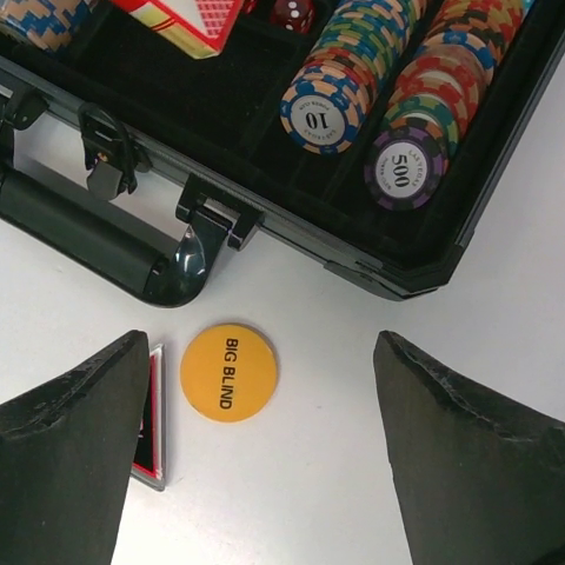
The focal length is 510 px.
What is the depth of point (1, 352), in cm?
25.8
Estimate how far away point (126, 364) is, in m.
0.121
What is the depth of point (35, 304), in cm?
26.2
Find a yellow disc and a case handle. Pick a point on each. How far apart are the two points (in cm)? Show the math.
Yellow disc: pixel (227, 364), depth ≈ 25.3 cm
Case handle: pixel (161, 276), depth ≈ 24.1 cm
Difference in the image plane ≈ 5.3 cm
Depth difference = 25.3 - 24.1 = 1.2 cm
Straight-line distance = √(difference in the image plane² + depth difference²) = √(5.3² + 1.2²) = 5.4 cm
